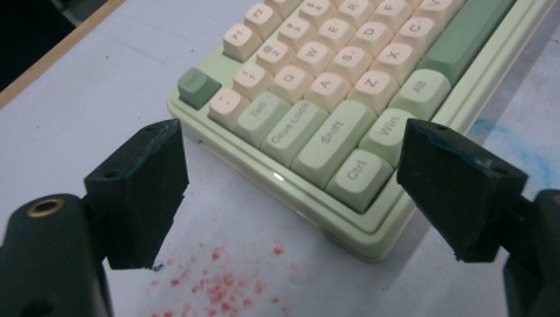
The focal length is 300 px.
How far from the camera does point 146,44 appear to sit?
27.8 centimetres

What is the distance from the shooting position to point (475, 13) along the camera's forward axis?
0.14m

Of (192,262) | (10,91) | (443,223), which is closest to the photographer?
(443,223)

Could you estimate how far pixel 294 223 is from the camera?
144 mm

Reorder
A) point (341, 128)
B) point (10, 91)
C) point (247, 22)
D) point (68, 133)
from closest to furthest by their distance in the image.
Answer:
point (341, 128), point (247, 22), point (68, 133), point (10, 91)

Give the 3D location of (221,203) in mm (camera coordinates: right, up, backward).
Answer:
(-32, -24, -163)

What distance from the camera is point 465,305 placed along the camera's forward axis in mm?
108

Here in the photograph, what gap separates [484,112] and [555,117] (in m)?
0.03

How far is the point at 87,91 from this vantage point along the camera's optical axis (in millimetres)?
268

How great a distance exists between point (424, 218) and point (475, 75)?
6.6cm

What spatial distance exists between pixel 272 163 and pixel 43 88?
0.973ft

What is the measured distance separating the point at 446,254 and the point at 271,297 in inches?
2.91

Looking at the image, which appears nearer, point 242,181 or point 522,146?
point 522,146

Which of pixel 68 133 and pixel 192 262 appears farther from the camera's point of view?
pixel 68 133

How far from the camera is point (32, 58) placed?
4.337 feet

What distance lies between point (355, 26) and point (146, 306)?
7.00 inches

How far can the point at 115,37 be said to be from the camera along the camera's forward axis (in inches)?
12.02

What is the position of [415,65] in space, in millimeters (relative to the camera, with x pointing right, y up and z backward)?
(62, 43, -137)

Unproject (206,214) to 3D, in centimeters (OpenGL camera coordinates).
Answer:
(-4.0, -3.0, -16.2)

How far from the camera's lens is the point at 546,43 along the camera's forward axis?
0.15 metres

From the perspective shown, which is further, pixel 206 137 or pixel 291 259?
pixel 206 137

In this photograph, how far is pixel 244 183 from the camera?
6.47 inches

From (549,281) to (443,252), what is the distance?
0.07 m
